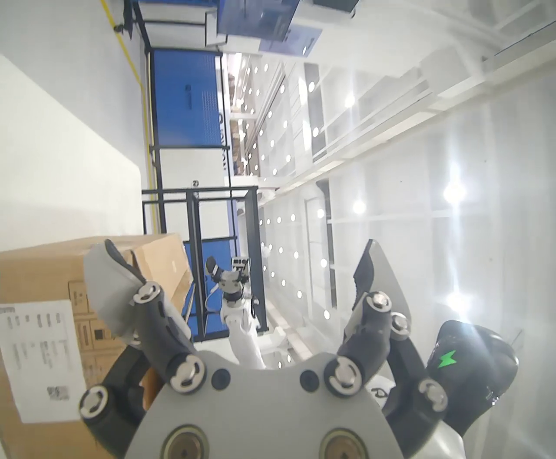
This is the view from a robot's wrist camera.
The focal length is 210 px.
> How far is point (x=391, y=101) from where the picture was taken?
A: 25 ft
B: 13 ft
B
> How do point (x=367, y=58) and point (x=258, y=160) compare, which is closer to the camera?
A: point (x=367, y=58)
B: point (x=258, y=160)
A
> What's the spatial distance between point (x=367, y=58) and point (x=489, y=304)?
A: 29 ft
B: 15 ft
B
> How far from the camera would you say point (x=489, y=304) is?
A: 22 ft
B: 2 ft
C: 10 ft
D: 5 ft
C
> camera to point (x=202, y=82) distance pls
A: 18 ft
B: 10 ft
B
> Estimate how far point (x=258, y=160) lies from point (x=395, y=67) in the physical scene.
A: 13 ft
B: 3 ft
C: 6 ft
A
> When you look at this photo, can you tell me which of the two, point (x=447, y=25) or point (x=395, y=67), is positioned farther away from the camera that took it?
A: point (x=395, y=67)
B: point (x=447, y=25)
A
